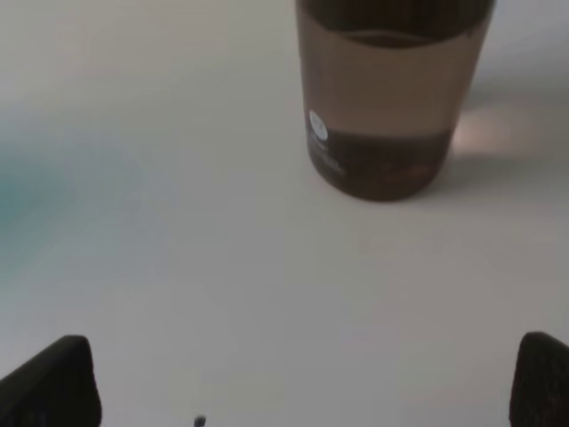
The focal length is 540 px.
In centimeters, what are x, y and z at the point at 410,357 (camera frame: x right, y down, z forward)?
(4.9, 5.6, 21.6)

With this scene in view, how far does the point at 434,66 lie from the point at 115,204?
0.160m

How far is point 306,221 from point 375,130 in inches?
2.28

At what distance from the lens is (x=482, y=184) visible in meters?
0.253

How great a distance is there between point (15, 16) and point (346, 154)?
0.766 ft

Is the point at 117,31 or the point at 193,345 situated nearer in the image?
the point at 193,345

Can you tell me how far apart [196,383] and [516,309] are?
0.133 metres

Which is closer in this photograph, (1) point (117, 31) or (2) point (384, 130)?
(2) point (384, 130)

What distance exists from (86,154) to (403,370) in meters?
0.186

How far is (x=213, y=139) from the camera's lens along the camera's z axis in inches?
10.97

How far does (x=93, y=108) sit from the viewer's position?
0.965 ft

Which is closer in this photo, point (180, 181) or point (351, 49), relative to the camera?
point (351, 49)

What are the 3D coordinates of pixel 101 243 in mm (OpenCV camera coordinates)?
(-86, 13, 252)

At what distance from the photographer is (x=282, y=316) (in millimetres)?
228

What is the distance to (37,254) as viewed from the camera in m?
0.251

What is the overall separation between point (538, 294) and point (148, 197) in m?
0.180

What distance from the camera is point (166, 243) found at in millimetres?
250

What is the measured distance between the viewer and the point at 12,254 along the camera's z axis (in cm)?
25.2

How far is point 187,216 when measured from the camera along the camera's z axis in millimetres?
257

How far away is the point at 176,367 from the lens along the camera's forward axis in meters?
0.220

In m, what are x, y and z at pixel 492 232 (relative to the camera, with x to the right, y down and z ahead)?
(0.091, 0.008, 0.241)
